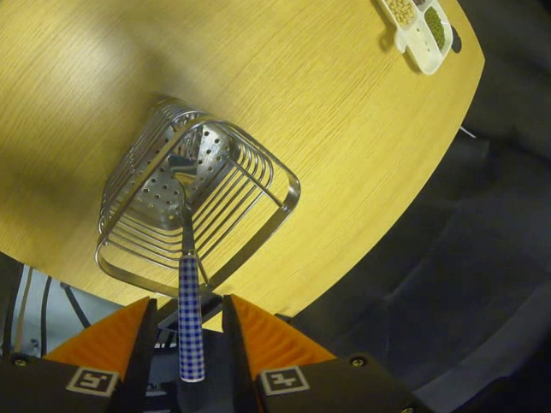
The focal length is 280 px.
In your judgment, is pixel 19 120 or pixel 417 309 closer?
pixel 19 120

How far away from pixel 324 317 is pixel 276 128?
1.030 ft

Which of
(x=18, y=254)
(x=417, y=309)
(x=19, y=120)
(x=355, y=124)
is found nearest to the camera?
(x=19, y=120)

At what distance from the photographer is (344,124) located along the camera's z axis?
0.268 m

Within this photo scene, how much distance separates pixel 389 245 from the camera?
39.5cm

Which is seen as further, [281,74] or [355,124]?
[355,124]

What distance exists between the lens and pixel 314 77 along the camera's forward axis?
8.90 inches

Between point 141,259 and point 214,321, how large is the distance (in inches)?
6.07

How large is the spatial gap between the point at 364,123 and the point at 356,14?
0.441 ft

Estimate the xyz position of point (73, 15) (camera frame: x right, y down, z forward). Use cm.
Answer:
(-12.5, -15.3, 10.9)

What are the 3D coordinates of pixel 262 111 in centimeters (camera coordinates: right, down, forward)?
(-0.8, -8.9, 22.0)

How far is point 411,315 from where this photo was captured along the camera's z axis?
331 mm

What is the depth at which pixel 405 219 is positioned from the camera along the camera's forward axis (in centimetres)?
40.2

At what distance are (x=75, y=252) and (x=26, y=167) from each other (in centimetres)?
10.2

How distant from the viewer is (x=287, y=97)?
0.225 metres

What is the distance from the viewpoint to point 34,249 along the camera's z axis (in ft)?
0.589

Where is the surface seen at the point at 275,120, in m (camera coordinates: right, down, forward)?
(0.003, -0.083, 0.230)

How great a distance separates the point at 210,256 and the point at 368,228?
0.725 feet

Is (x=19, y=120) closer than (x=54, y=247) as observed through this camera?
Yes

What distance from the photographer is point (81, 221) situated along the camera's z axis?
0.192m

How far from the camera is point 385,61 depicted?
25.5 centimetres

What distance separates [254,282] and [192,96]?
245 mm

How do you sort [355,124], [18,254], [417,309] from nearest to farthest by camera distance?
[18,254]
[355,124]
[417,309]
